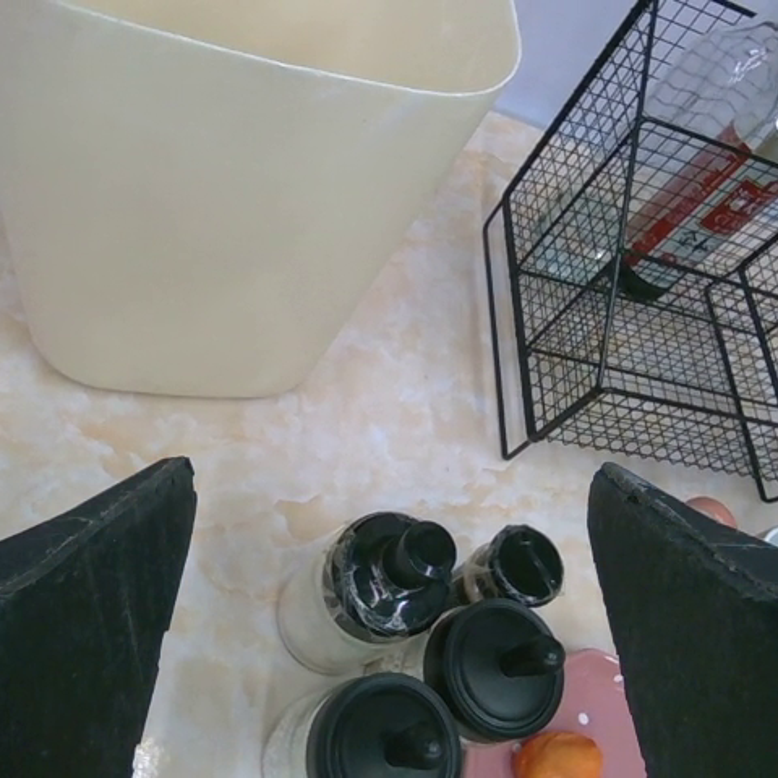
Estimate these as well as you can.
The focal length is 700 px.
From the look of it, the small jar at pixel (370, 728) is 28 centimetres from the camera.
